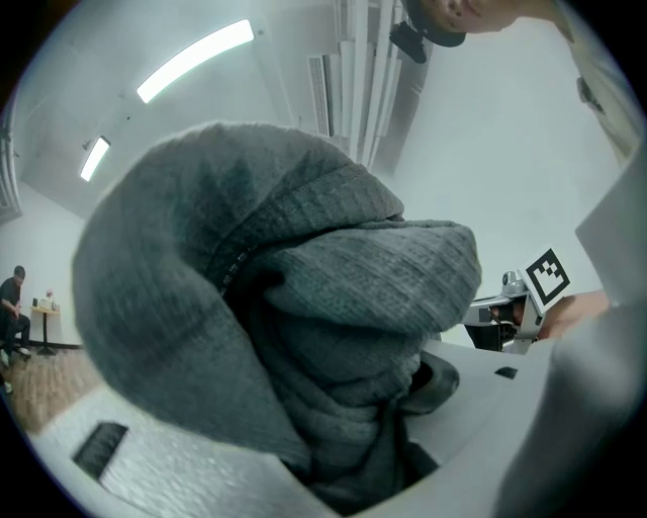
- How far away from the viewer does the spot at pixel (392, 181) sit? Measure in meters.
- Roughly 1.78 m
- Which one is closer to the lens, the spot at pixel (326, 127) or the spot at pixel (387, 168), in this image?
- The spot at pixel (326, 127)
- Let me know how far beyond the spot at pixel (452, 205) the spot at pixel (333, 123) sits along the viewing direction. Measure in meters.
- Roughly 0.45 m
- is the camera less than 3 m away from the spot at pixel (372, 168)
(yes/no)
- Yes
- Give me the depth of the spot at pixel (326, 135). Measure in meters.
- Roughly 1.43 m
